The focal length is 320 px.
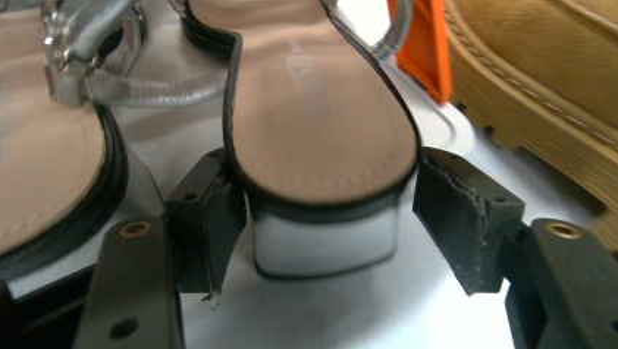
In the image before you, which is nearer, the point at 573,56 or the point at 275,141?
the point at 275,141

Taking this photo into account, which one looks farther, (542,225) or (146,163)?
(146,163)

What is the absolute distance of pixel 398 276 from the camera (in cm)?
12.5

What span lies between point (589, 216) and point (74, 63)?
204mm

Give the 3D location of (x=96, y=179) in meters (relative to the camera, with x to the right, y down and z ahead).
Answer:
(-0.052, 0.001, 0.077)

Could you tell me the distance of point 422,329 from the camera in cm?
11.4

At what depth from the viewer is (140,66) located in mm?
180

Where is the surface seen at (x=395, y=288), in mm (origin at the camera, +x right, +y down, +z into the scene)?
(33, 44, 122)

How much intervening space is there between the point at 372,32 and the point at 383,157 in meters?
0.158

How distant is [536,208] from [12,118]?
197 millimetres

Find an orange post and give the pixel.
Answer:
(420, 43)

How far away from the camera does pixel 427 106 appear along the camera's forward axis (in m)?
0.162

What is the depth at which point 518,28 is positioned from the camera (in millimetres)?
138

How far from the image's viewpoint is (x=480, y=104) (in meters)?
0.157

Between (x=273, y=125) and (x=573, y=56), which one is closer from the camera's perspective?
(x=273, y=125)

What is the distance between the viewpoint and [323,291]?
12.1 cm

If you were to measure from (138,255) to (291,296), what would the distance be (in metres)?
0.070

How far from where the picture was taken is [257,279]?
12.2 cm
